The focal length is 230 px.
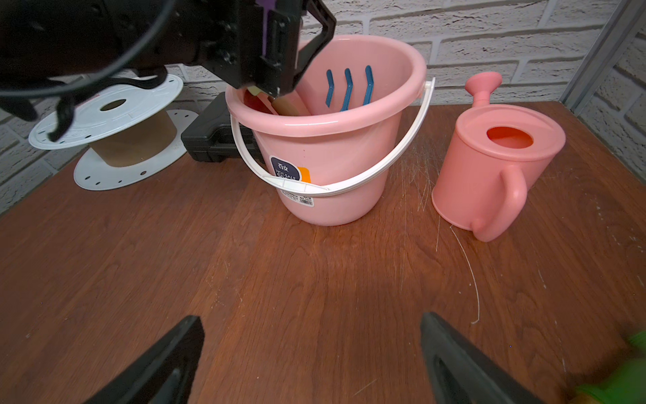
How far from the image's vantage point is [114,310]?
30.2 centimetres

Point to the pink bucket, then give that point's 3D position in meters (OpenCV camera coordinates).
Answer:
[331,117], at (0.014, -0.059, 0.176)

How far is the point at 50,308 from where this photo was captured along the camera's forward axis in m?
0.318

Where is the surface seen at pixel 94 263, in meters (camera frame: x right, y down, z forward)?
(-0.349, 0.095, 0.359)

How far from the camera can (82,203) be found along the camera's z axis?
45.8cm

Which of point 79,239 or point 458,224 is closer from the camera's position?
point 458,224

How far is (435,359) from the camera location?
3.44 inches

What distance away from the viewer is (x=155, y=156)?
520mm

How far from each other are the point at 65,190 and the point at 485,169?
2.509 feet

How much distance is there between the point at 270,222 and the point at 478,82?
0.355 metres

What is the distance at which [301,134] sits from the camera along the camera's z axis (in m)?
0.181

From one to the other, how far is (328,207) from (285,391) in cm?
18.1

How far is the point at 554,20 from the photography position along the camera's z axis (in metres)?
0.402

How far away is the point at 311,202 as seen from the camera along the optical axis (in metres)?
0.275

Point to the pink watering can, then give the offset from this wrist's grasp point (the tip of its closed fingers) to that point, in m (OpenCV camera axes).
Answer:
[496, 164], offset (0.180, -0.083, 0.128)

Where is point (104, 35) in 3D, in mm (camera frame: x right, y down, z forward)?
(-127, -92, 137)

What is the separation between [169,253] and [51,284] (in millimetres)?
181

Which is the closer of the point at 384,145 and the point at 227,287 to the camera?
the point at 384,145
